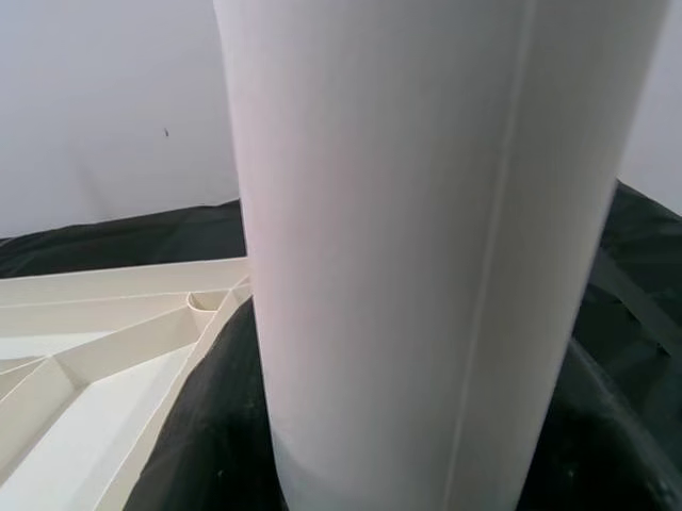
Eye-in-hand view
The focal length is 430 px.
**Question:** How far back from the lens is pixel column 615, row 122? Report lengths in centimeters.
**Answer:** 4.9 centimeters

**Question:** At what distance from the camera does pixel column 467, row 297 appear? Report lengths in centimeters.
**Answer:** 5.4 centimeters

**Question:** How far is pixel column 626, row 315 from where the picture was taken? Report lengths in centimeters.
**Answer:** 29.1 centimeters

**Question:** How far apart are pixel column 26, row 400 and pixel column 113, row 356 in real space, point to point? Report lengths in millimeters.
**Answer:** 53 millimeters

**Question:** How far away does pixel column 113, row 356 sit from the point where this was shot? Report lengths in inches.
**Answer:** 11.9 inches

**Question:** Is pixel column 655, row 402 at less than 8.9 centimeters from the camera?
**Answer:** No

